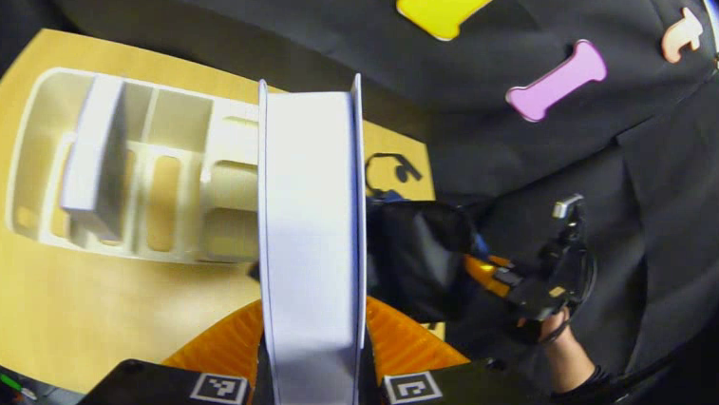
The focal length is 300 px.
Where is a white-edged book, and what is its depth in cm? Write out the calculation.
Pixel: (312, 244)
Edge pixels: (259, 256), (364, 254)
Apparent span = √((364 - 259)² + (256 - 254)²) = 105 px
Physical span ≈ 3.7 cm
Depth = focal length · physical span / apparent span = 300 · 3.7 / 105 = 10.6 cm
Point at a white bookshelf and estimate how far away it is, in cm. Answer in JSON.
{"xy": [131, 176], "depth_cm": 44.4}
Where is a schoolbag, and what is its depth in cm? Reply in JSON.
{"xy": [416, 252], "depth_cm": 47.1}
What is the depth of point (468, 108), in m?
0.69
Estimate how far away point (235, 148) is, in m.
0.39
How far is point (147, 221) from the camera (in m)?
0.45
